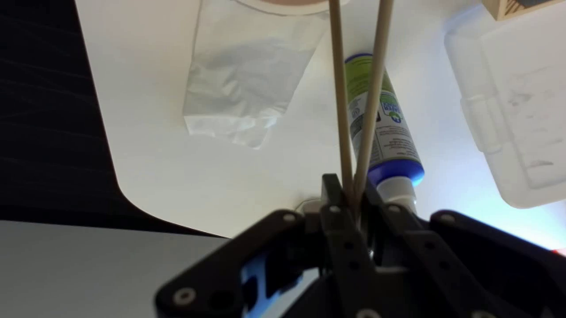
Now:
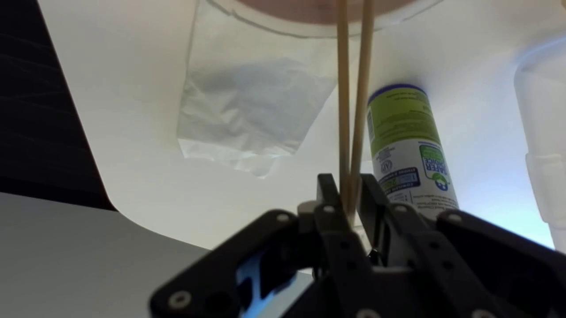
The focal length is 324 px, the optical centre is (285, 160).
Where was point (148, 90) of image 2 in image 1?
[160, 73]
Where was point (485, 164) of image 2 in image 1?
[438, 120]
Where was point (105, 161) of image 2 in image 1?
[118, 145]
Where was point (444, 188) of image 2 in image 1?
[398, 121]
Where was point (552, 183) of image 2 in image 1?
[480, 118]
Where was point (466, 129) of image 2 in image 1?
[417, 89]
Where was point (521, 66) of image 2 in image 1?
[448, 31]
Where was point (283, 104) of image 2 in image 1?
[272, 75]
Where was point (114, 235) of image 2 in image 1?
[103, 251]
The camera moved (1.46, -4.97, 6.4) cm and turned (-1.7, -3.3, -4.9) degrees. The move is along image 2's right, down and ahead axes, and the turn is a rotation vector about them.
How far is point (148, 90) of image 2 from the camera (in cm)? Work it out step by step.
In image 1: (160, 73)
Lens distortion: small
With the camera's turn undone = (160, 73) rotated by (1.7, 3.3, 4.9) degrees = (188, 55)
Disparity in x = 188 − 148 = 40 px
Pixels from centre = 188 − 285 = -97 px
Depth = (focal length × move right − pixels from centre × move ahead) / disparity = (324 × 1.46 − (-97) × 6.4) / 40 = (473.04 − (-620.8)) / 40 = 1093.84 / 40 = 27.3 cm
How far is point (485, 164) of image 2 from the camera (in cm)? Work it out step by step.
In image 1: (438, 120)
Lens distortion: small
With the camera's turn undone = (438, 120) rotated by (1.7, 3.3, 4.9) degrees = (465, 123)
Disparity in y = 123 − 164 = -41 px
Pixels from centre = 123 − 160 = -37 px
Depth = (focal length × move down − pixels from centre × move ahead) / disparity = (324 × (-4.97) − (-37) × 6.4) / (-41) = (-1610.28 − (-236.8)) / (-41) = -1373.48 / (-41) = 33.5 cm
